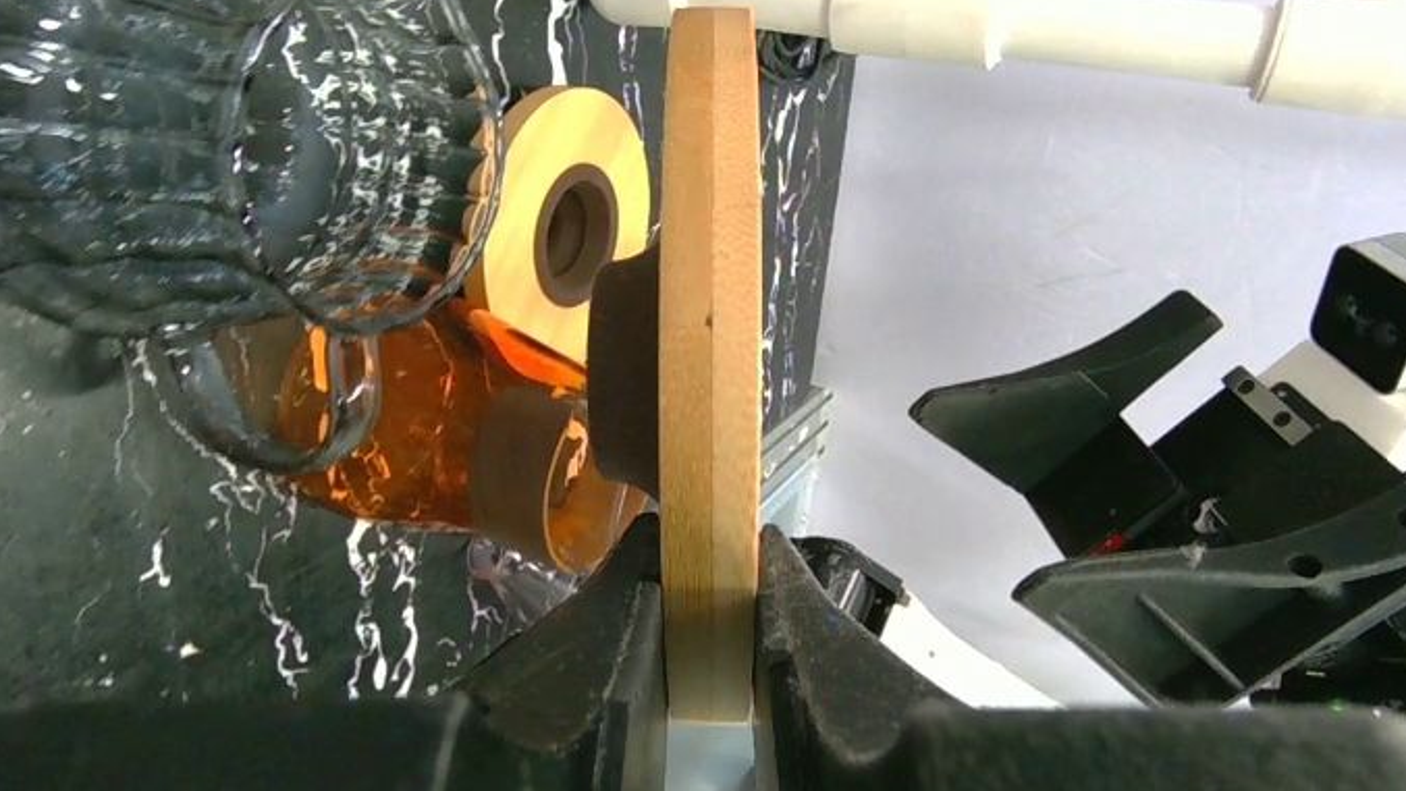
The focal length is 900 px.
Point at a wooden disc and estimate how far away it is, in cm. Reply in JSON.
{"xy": [711, 192], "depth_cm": 10.6}
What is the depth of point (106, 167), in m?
0.172
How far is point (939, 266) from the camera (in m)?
0.764
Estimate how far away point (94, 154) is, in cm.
17.1
